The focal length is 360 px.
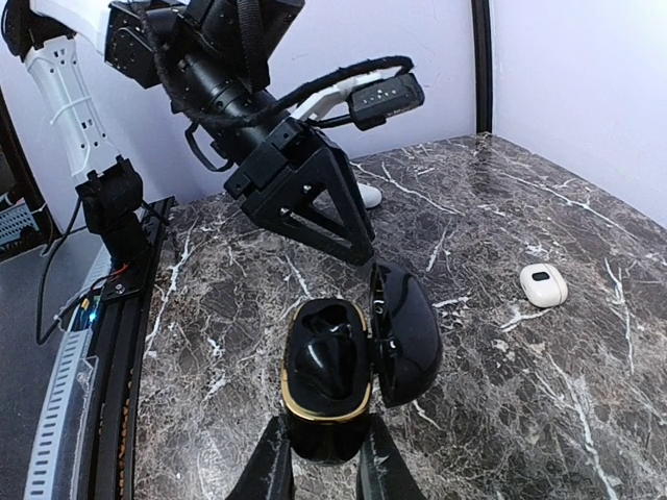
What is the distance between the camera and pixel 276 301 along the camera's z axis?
1.238 feet

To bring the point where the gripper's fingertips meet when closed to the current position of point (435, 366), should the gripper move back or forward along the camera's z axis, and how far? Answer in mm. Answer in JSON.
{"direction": "back", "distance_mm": 20}

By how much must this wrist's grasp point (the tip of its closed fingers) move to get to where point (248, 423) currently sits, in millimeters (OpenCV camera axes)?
(-61, 86, 167)

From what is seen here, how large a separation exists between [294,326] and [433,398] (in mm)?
204

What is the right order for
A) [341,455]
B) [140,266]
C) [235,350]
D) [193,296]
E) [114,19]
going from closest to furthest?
[341,455], [114,19], [235,350], [193,296], [140,266]

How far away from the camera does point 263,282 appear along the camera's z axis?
16.00 inches

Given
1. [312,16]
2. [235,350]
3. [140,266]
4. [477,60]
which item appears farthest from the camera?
[477,60]

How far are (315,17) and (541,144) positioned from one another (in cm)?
51.2

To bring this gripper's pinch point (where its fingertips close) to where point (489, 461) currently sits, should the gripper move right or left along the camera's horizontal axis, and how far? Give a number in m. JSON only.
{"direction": "right", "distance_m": 0.115}

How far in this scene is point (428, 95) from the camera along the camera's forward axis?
71.3 centimetres

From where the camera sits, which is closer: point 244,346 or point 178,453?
point 178,453

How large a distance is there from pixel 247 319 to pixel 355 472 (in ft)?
0.644

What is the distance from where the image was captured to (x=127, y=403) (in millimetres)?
287

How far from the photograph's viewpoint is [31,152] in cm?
52.9

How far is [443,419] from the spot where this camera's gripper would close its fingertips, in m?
0.185

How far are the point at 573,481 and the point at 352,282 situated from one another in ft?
0.942

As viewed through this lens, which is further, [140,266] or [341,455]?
[140,266]

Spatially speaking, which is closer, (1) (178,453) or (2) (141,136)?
(1) (178,453)

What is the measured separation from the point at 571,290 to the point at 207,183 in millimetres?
646

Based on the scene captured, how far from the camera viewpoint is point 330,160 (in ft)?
0.694

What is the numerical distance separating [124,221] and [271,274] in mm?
225

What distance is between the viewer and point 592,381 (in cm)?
22.6

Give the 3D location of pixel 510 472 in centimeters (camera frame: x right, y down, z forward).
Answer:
(12.9, 15.2, 19.1)

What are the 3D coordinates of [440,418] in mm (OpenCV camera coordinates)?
(88, 125, 239)

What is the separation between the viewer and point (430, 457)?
215 millimetres

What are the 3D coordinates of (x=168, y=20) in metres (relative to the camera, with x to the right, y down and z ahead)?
(-0.117, -0.174, 0.213)

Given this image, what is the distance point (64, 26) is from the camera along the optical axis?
290 millimetres
